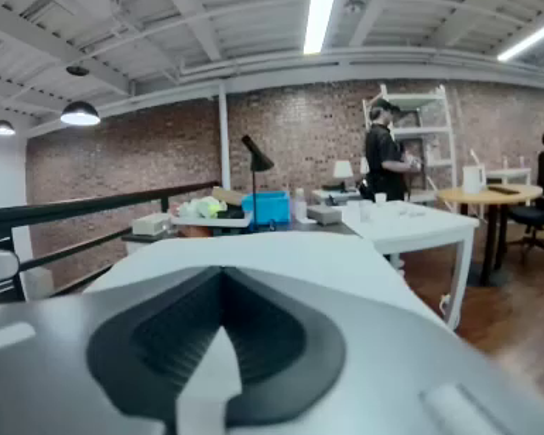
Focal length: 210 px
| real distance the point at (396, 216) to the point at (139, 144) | 3.78m |
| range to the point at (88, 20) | 1.13m |
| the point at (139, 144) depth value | 3.09m |
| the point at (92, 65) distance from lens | 1.85m |
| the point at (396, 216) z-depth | 1.18m |
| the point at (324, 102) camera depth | 2.90m |
